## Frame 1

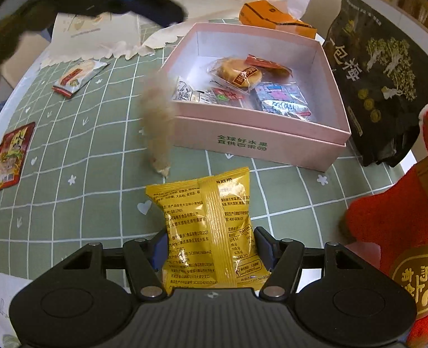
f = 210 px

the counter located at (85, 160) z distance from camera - 22 centimetres
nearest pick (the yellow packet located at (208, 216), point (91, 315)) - point (91, 315)
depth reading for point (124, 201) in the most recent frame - 20 centimetres
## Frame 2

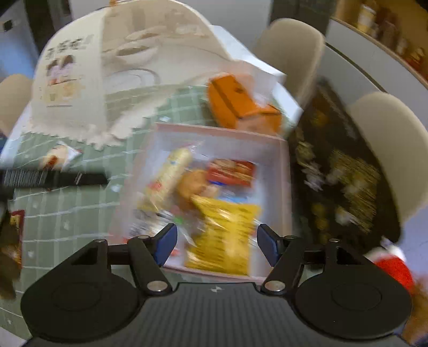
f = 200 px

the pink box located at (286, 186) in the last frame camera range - 23 centimetres
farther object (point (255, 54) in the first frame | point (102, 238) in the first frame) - point (255, 54) in the first frame
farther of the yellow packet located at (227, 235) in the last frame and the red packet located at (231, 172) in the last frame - the red packet
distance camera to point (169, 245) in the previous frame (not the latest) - 12 centimetres
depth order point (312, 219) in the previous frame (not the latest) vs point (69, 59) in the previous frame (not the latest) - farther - point (69, 59) in the previous frame (not the latest)
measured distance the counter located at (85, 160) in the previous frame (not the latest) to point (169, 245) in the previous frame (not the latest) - 18 centimetres
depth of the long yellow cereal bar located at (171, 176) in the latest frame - 26 centimetres
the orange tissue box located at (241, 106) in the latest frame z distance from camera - 30 centimetres
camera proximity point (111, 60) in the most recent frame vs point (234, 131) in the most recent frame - point (234, 131) in the most recent frame
